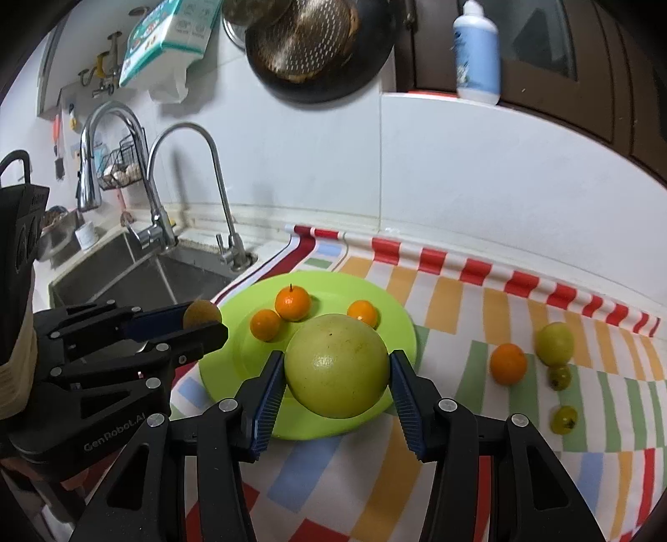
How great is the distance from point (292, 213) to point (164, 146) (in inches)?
17.24

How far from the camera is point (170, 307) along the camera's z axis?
0.476 feet

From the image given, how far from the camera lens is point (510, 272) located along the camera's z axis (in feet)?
0.96

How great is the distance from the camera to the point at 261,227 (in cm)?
47.3

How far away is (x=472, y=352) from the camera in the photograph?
0.799 ft

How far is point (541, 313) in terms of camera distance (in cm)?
27.5

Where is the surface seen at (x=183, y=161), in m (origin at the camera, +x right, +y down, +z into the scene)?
(-0.369, -0.301, 0.481)

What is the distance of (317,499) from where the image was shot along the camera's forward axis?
0.14 metres

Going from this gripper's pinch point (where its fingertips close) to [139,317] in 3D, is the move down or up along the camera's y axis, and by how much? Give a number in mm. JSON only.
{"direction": "up", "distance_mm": 18}

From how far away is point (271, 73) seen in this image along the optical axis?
256 millimetres

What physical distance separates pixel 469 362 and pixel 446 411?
0.647 feet

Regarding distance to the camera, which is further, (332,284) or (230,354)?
(332,284)

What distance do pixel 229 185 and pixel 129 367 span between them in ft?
1.54

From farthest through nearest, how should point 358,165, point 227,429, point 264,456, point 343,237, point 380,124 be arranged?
point 343,237 > point 358,165 > point 380,124 > point 264,456 > point 227,429

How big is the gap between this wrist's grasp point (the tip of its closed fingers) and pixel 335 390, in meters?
0.04

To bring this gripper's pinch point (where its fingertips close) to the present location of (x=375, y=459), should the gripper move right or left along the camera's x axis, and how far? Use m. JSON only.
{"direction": "right", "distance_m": 0.029}

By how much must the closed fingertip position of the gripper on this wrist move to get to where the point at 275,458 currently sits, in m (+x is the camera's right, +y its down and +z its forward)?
(-0.050, 0.100, 0.039)

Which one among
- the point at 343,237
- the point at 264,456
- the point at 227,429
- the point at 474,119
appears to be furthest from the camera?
the point at 343,237

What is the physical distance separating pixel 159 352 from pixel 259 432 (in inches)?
2.75

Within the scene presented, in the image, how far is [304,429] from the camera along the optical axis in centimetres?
17.4

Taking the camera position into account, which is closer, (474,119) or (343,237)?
(474,119)

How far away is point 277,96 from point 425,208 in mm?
287

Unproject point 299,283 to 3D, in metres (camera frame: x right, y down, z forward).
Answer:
(-0.049, -0.005, 0.329)

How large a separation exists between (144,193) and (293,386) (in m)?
0.92

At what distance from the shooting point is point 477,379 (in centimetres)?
21.6

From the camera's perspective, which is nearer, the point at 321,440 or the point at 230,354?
the point at 321,440

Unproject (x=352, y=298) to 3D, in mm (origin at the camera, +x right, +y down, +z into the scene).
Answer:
(18, 13, 308)
